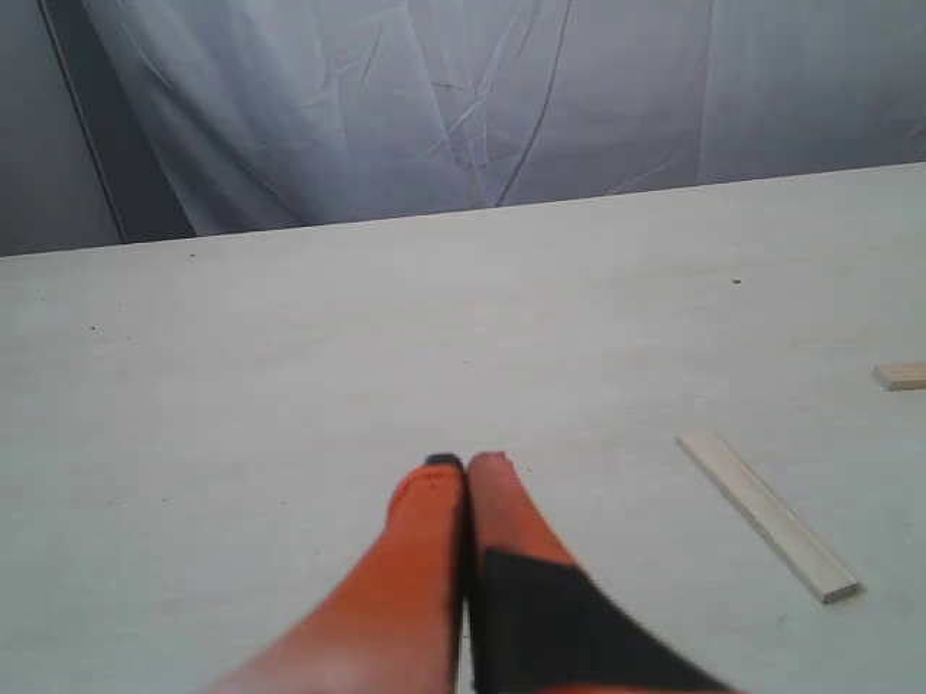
the plain stick length (inches): 4.4
